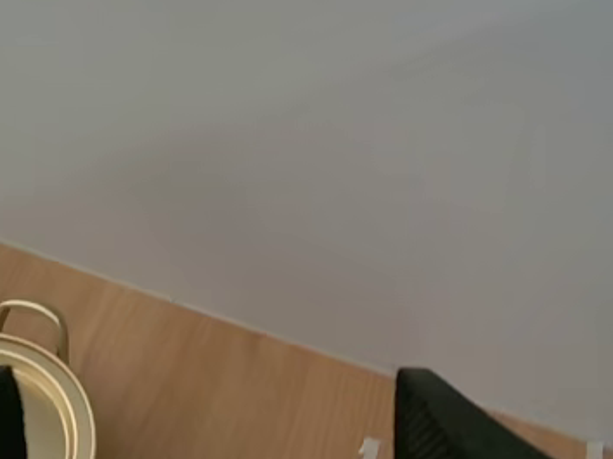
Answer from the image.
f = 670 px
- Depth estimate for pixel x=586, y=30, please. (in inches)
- 12.4 in
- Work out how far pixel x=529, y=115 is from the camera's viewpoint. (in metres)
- 0.353 m
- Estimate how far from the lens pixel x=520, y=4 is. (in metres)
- 0.315 m
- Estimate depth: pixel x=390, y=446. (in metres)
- 0.501 m
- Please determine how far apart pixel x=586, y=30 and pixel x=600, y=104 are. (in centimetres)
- 4.1 cm
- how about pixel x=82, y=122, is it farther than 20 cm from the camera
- yes
